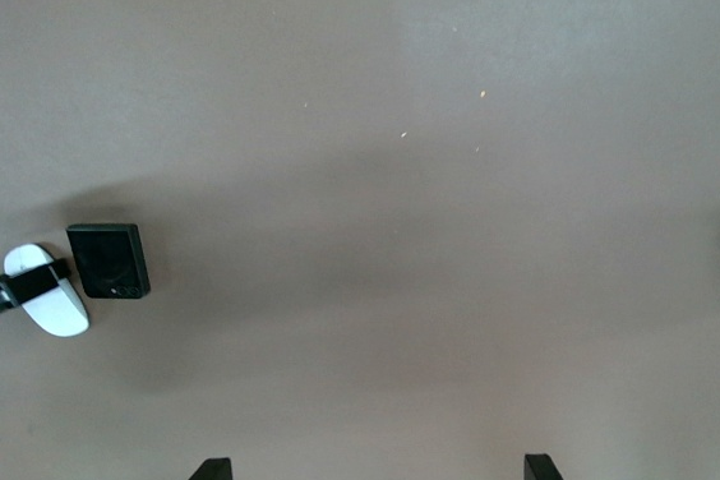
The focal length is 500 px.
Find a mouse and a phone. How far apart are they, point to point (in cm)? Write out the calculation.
Mouse: pixel (52, 312), depth ≈ 57.1 cm
Phone: pixel (109, 261), depth ≈ 53.6 cm
Difference across the image ≈ 10.5 cm
Depth difference = 57.1 - 53.6 = 3.5 cm
Straight-line distance = √(difference across the image² + depth difference²) = √(10.5² + 3.5²) = 11.1 cm
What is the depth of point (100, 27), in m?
0.459
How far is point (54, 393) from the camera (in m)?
0.630
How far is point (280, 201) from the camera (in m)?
0.510
